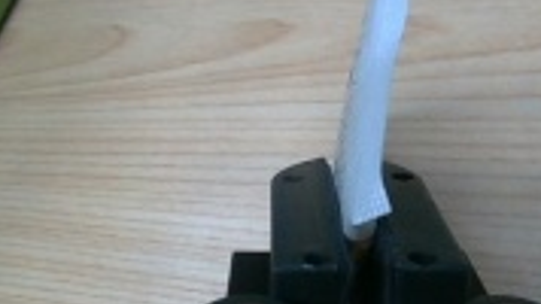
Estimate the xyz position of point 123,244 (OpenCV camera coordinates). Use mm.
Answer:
(-34, 21, 152)

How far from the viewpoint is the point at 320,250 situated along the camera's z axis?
0.08 meters

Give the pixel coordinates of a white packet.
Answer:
[378,65]

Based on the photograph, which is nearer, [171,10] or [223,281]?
[223,281]

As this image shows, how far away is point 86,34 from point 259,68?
0.06 m

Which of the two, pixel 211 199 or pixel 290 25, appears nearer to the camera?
pixel 211 199

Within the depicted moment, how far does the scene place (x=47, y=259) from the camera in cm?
15.6

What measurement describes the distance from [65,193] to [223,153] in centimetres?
4.2

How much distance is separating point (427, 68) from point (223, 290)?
0.227ft

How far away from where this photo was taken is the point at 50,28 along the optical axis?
0.21 metres

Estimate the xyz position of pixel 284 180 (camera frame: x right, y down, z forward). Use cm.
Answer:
(0.2, 0.5, 10.6)

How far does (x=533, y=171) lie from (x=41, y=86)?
0.445 ft

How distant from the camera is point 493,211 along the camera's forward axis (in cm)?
12.9

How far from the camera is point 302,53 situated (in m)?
0.17

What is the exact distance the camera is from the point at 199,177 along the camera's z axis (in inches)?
6.15

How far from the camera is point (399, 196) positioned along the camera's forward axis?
9.5 cm

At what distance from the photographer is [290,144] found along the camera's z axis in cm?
15.4

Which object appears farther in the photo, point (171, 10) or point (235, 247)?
point (171, 10)
